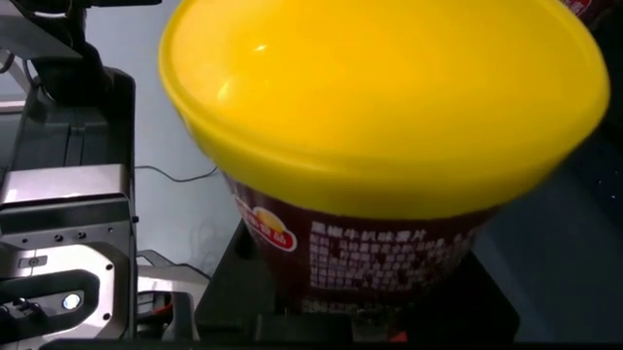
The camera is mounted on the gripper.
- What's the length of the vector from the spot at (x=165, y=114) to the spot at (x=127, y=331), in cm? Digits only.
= 116.9
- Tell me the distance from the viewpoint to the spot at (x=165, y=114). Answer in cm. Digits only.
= 137.5
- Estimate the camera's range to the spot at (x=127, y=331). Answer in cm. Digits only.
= 37.3
